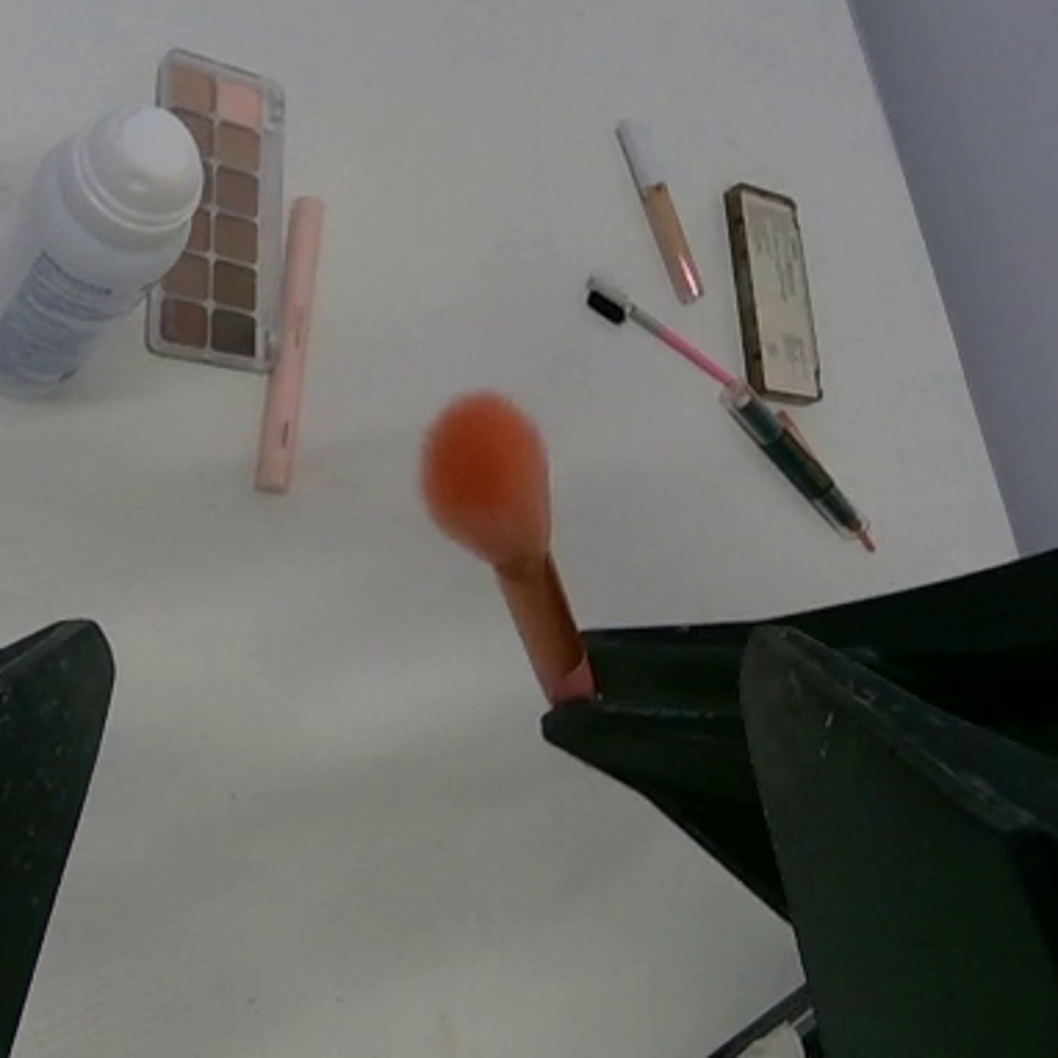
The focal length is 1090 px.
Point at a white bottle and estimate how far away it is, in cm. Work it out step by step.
Pixel: (103, 220)
Endpoints: (16, 217), (149, 286)
Size in pixels = sqrt((149 - 16)^2 + (286 - 217)^2) = 150 px
Real size ≈ 4.0 cm
Distance = focal length * real size / size in pixels = 1090 * 4.0 / 150 = 29.1 cm
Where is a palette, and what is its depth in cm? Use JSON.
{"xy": [214, 308], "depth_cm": 43.0}
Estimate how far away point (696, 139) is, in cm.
62.9
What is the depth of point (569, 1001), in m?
0.466
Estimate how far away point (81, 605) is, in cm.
38.4
